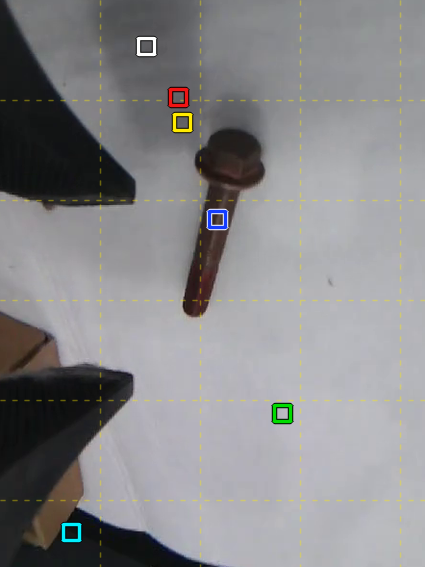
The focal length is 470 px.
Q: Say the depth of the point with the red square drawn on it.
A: Depth: 0.144 m.
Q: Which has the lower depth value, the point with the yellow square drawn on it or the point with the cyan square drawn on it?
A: The nearer one is the point with the yellow square drawn on it.
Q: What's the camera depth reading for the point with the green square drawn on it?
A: Its depth is about 0.205 m.
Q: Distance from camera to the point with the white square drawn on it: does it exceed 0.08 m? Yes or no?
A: Yes
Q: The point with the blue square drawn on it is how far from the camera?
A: The camera is 0.148 m from the point with the blue square drawn on it.
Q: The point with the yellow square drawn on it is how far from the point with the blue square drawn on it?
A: Straight line: 0.032 m.
